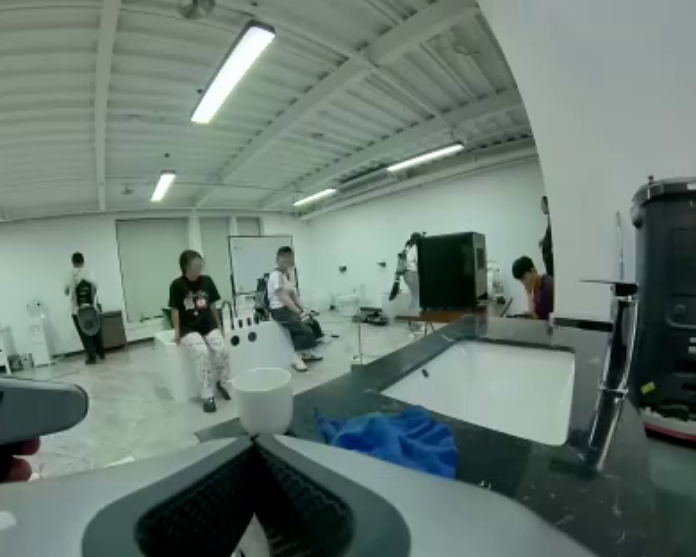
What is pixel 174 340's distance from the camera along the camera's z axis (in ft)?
6.774

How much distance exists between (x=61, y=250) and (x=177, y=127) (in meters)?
3.446

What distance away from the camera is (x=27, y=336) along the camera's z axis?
2455mm

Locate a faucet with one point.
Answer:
(611,372)

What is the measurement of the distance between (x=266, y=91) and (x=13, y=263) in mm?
5147

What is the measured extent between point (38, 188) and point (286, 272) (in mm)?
3974

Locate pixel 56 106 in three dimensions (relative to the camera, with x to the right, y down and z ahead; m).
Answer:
(-2.462, -1.750, 1.322)

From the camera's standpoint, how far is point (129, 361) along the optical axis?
9.909 feet

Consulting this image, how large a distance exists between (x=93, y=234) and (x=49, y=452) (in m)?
4.324

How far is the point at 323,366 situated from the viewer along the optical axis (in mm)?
2962

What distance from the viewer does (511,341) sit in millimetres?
727

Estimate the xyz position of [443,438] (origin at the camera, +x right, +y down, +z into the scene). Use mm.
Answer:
(122, 181, 296)

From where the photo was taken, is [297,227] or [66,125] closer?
[66,125]

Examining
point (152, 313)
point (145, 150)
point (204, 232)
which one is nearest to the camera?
point (145, 150)

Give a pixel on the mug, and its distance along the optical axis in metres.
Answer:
(261, 397), 0.290 metres

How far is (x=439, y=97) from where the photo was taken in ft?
10.184

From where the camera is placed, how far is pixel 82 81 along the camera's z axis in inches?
50.88

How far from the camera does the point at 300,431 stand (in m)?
0.346

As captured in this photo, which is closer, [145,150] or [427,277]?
[427,277]
